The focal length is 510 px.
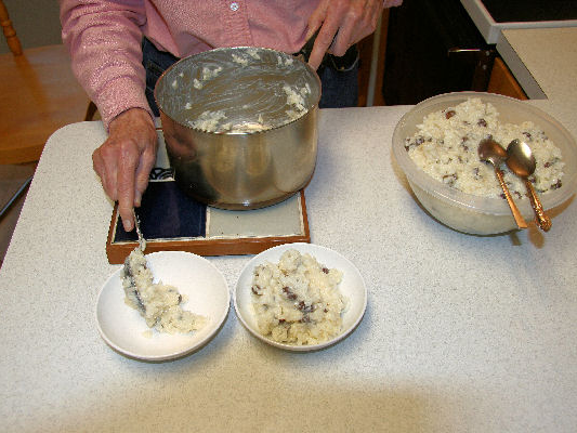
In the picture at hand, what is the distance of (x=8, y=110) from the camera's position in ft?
5.90

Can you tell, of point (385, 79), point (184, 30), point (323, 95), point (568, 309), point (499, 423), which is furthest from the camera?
point (385, 79)

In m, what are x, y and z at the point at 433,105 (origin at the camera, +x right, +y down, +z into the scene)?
(0.30, -0.23, 1.05)

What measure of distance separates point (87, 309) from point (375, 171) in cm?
62

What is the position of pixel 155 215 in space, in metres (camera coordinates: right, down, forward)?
(-0.24, 0.00, 0.95)

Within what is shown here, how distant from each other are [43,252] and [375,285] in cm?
59

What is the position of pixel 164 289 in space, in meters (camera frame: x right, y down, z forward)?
(-0.20, 0.12, 0.82)

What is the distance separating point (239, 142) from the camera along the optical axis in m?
0.81

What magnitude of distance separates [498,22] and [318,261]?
1.08 m

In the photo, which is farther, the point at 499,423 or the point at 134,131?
the point at 134,131

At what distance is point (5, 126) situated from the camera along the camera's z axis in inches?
68.1

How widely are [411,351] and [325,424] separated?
0.18m

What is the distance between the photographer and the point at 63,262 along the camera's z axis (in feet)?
2.98

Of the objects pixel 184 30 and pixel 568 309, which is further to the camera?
pixel 184 30

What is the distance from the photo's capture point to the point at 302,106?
1107 mm

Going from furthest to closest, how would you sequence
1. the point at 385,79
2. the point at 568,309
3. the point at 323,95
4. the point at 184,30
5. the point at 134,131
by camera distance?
the point at 385,79 → the point at 323,95 → the point at 184,30 → the point at 134,131 → the point at 568,309

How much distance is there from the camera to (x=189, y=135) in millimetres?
822

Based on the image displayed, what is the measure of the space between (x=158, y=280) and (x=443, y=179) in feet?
1.70

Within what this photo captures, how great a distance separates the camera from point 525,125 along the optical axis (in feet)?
3.29

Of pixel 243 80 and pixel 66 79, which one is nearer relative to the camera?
pixel 243 80

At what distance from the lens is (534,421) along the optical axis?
2.28 feet

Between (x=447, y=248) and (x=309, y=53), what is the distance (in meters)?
0.57

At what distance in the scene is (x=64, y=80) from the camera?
1.97 meters
